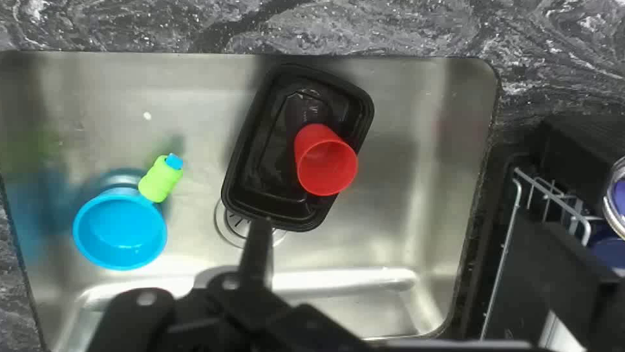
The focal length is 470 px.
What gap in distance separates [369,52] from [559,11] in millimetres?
207

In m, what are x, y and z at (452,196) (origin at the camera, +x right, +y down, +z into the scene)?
(0.197, 0.029, 0.666)

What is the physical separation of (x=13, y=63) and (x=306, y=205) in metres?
0.39

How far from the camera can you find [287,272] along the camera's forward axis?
75.6 centimetres

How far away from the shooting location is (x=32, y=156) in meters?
0.57

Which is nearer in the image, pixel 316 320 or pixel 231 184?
pixel 316 320

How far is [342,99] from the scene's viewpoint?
0.63 meters

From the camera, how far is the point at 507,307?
531 millimetres

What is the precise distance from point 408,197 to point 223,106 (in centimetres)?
30.9

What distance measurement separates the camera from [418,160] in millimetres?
700

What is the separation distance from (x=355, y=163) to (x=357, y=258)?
228 mm

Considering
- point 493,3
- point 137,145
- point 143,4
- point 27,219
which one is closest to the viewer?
point 143,4

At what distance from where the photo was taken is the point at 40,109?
1.893 ft

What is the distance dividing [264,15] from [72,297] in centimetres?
48.1

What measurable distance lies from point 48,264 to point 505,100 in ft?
1.94

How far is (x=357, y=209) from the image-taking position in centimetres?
72.5

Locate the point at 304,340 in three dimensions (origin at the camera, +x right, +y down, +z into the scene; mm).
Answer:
(-2, 30, 88)

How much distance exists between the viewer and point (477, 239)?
589mm

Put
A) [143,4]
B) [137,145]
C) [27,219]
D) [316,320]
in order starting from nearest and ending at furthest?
1. [316,320]
2. [143,4]
3. [27,219]
4. [137,145]

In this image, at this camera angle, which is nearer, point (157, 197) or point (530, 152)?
point (530, 152)

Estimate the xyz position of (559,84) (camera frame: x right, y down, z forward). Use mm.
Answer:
(278, -103, 532)

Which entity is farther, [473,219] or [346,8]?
[473,219]

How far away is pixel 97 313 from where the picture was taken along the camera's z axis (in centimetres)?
67.4
